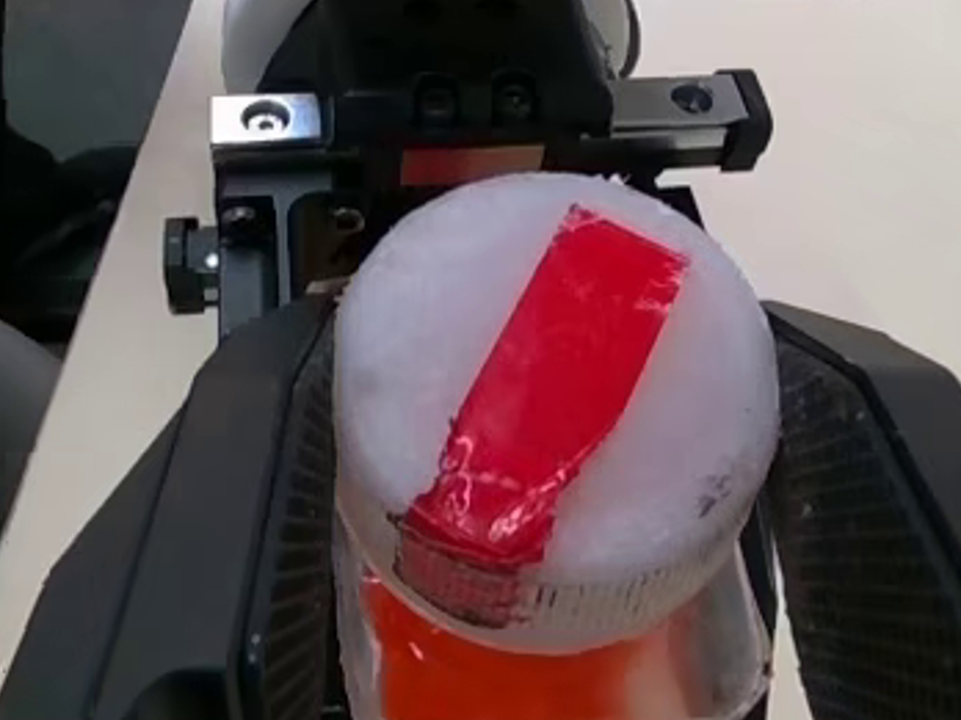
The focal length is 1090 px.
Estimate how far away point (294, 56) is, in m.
0.156
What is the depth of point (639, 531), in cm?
7.9
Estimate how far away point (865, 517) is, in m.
0.071
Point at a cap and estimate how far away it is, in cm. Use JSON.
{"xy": [550, 398], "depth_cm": 8.2}
